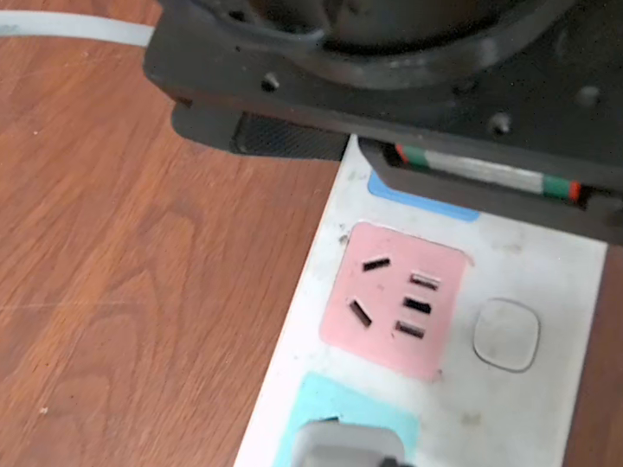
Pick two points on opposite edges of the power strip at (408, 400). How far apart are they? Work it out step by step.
True size ≈ 8.7 cm
Endpoints: (267, 369), (568, 437)
Apparent size = sqrt((568 - 267)^2 + (437 - 369)^2) = 309 px
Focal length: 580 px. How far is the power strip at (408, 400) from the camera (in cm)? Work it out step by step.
Depth = focal length * true size / apparent size = 580 * 8.7 / 309 = 16.3 cm
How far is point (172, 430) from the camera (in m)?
0.188
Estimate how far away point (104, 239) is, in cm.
21.5
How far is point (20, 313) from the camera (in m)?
0.211
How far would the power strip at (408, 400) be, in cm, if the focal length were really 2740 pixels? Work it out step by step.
Depth = focal length * true size / apparent size = 2740 * 8.7 / 309 = 77.1 cm
